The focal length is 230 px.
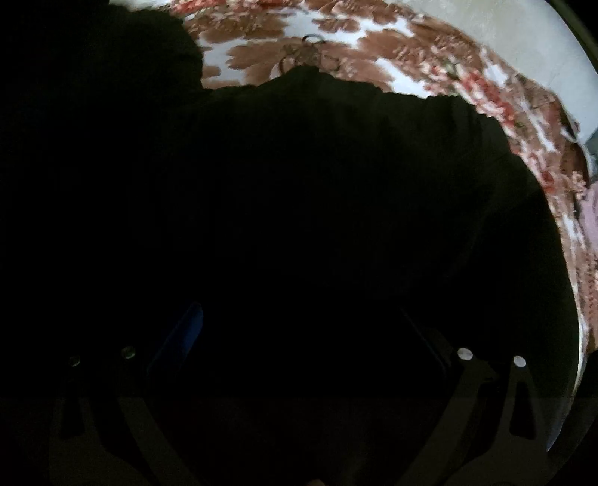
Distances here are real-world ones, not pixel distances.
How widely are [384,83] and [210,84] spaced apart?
20.3cm

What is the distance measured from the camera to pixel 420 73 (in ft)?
0.814

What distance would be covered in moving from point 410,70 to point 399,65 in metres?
0.018

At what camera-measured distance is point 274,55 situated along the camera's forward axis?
216mm

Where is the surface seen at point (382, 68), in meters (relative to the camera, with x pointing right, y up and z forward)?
(0.116, 0.239, 0.233)

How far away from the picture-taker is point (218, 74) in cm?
18.8

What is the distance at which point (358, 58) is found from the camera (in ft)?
0.780

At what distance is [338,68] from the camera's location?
218 millimetres

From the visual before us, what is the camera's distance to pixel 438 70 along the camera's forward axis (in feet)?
0.863

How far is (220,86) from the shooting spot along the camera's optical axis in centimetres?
18.1

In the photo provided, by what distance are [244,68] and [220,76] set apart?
0.093 feet

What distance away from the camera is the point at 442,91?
0.783 feet

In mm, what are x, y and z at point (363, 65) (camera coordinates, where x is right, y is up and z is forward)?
(87, 236, 230)

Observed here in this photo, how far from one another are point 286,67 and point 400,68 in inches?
7.06

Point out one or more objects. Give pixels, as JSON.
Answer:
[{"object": "floral bedsheet", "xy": [336, 33]}]
